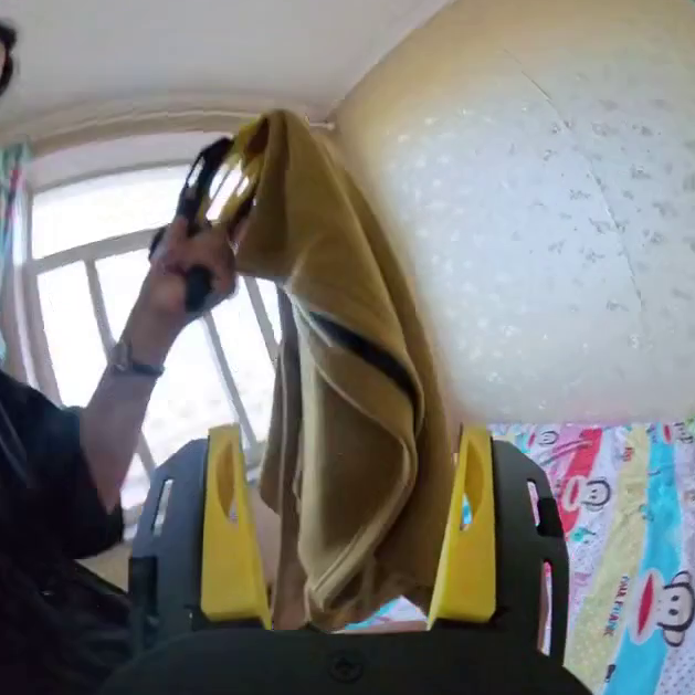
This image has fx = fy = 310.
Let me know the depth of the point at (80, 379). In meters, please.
1.210m
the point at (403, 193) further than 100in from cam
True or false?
False
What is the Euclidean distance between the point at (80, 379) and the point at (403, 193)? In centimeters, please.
211.3cm
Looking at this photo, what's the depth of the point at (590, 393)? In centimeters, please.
122.7cm
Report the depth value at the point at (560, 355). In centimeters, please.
134.0cm
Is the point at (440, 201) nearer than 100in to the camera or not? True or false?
True
